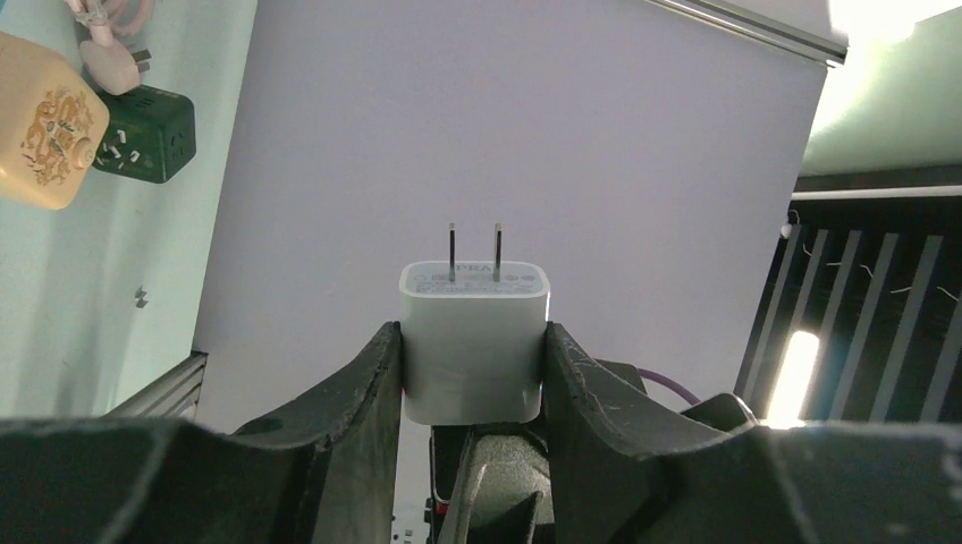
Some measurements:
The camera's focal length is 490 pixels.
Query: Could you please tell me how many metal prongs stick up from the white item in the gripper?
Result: Two prongs.
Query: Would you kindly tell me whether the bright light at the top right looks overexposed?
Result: Yes, it's overexposed.
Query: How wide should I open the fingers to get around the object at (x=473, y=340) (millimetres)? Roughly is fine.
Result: The physical width of the object at (x=473, y=340) comes out to 40 mm.
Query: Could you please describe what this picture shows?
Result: A dark gripper holds a white charger with its two prongs pointing up, with a pale grey panel behind it and a cream block, a green cube-shaped adapter and a pink plug on a pale green surface at the left.
